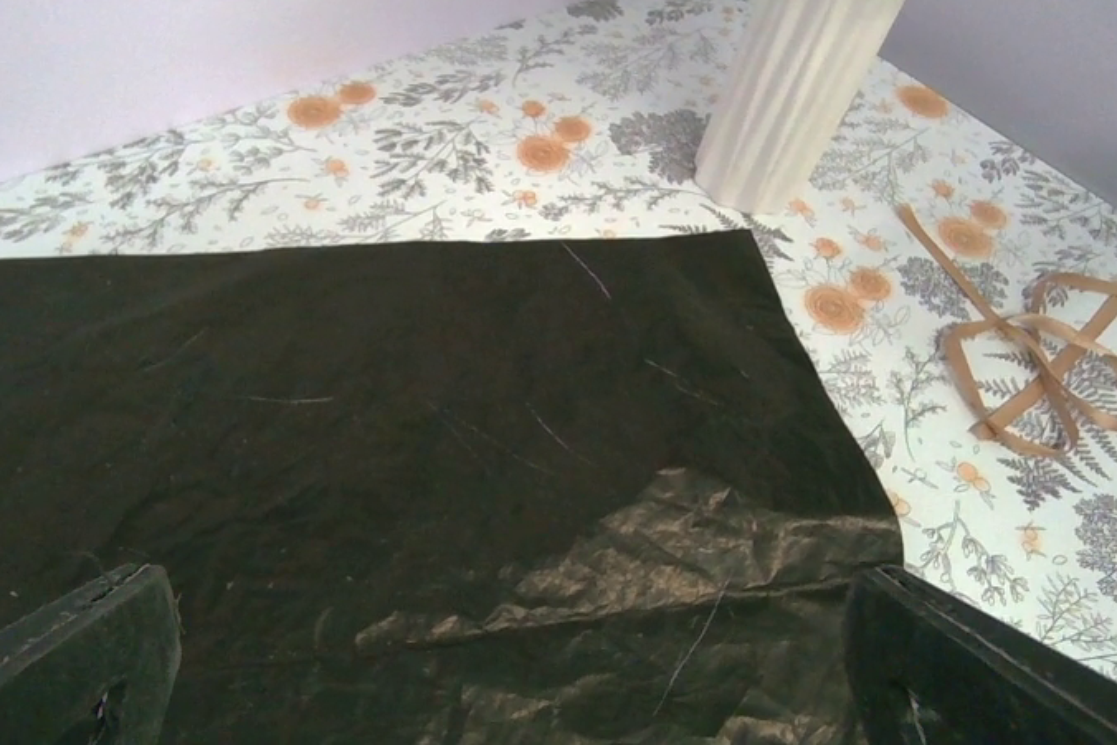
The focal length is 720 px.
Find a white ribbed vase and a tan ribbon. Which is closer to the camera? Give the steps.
White ribbed vase: at (828, 0), depth ≈ 40.0 cm
Tan ribbon: at (1023, 324), depth ≈ 48.7 cm
Compare the depths: 40.0 < 48.7
Answer: white ribbed vase
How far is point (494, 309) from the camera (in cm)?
45.5
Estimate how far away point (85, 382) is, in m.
0.40
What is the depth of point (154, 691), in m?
0.09
